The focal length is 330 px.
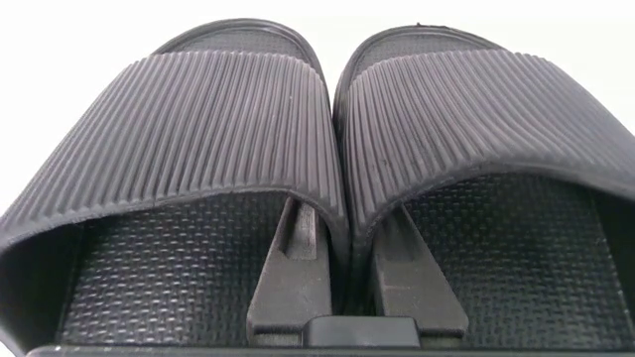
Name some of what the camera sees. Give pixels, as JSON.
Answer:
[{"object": "black slippers", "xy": [228, 129]}]

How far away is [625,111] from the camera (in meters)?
0.257
